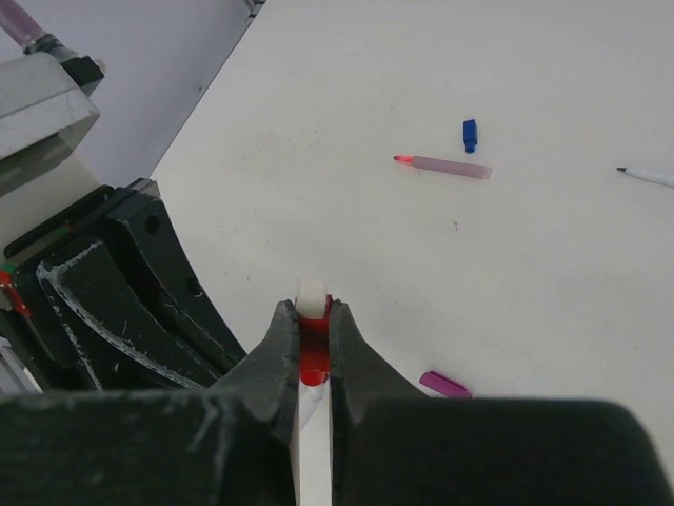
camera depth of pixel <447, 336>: 39 cm.
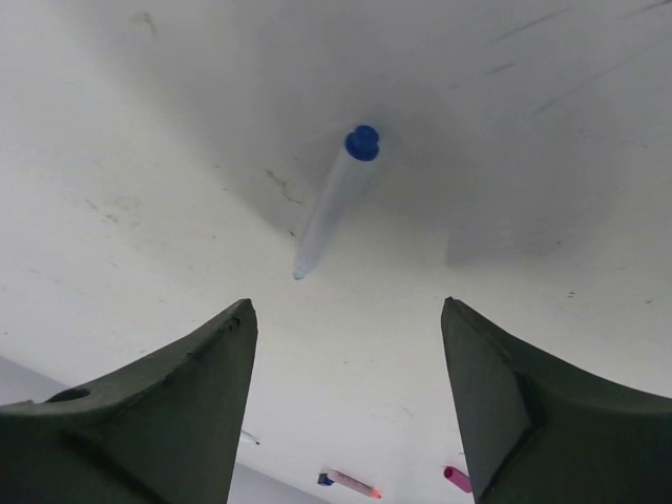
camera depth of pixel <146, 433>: 7 cm.
